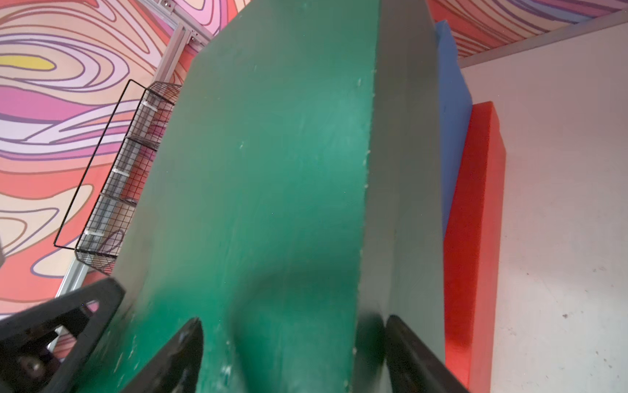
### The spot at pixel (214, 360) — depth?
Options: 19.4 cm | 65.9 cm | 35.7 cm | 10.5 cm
10.5 cm

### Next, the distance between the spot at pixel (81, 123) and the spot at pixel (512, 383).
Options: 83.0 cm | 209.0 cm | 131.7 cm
83.0 cm

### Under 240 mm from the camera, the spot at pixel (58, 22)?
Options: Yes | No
No

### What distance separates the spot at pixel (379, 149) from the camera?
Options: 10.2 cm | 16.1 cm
10.2 cm

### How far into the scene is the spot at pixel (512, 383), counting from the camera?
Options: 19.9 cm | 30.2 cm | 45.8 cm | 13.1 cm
30.2 cm

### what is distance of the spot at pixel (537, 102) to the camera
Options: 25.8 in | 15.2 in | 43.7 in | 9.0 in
15.2 in

